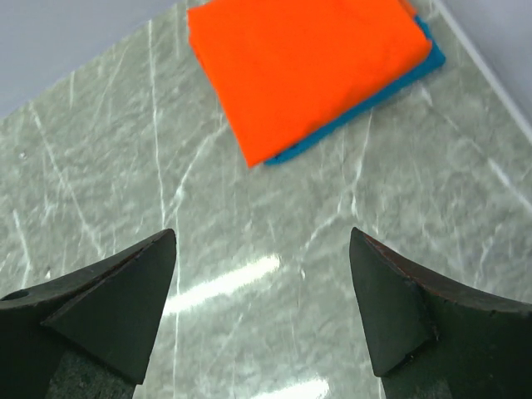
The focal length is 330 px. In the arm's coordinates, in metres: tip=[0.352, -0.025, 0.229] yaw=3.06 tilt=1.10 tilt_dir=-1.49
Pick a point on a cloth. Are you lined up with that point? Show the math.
Cloth: pixel (287, 66)
Where the gripper would land if it went straight down: (330, 253)
Gap right in the image ≈ -0.031 m
Gap up in the image ≈ 0.194 m
Image right, in the arm's axes = (cos(yaw), sin(yaw)) = (cos(3.06), sin(3.06)) = (-0.997, 0.082)
Image up, in the arm's axes = (-sin(yaw), cos(yaw)) = (-0.082, -0.997)
Move = gap right × image right + gap up × image up = -0.031 × (-0.997, 0.082) + 0.194 × (-0.082, -0.997) = (0.015, -0.196) m
New position = tip + move = (0.352, -0.025) + (0.015, -0.196) = (0.367, -0.221) m
Length of the move = √(0.015² + (-0.196)²) = 0.197 m
Lined up (within 0.02 m)? 0.197 ≥ 0.02, so no
